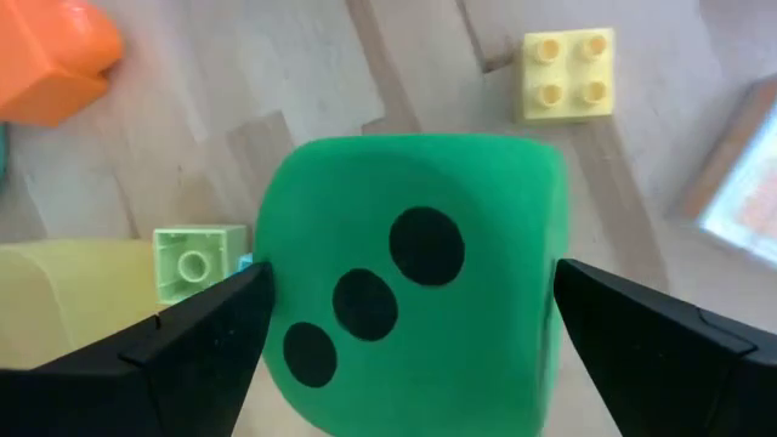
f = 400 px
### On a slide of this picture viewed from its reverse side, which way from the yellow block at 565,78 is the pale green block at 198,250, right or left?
right

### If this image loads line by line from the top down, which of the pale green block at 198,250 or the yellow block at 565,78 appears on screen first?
the yellow block

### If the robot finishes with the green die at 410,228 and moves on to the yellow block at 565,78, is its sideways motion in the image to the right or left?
right

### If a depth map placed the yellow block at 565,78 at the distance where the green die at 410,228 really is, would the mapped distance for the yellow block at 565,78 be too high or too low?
too low

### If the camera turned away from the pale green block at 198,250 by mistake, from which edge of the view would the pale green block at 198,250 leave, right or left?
left

